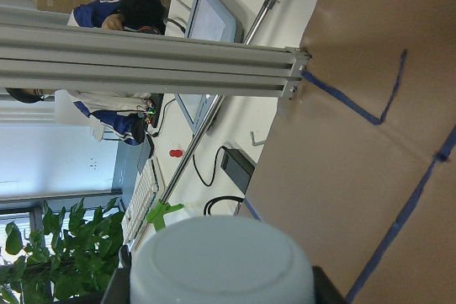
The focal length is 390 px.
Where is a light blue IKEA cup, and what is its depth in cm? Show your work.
Pixel: (217, 281)
Edges: (130, 281), (312, 281)
Size in the image = 312 - 130 = 182 px
Real size ≈ 5.5 cm
Distance from the camera = focal length · real size / size in the image = 390 · 5.5 / 182 = 11.8 cm
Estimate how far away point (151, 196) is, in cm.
124.0
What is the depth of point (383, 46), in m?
0.423
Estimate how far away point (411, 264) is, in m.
0.398
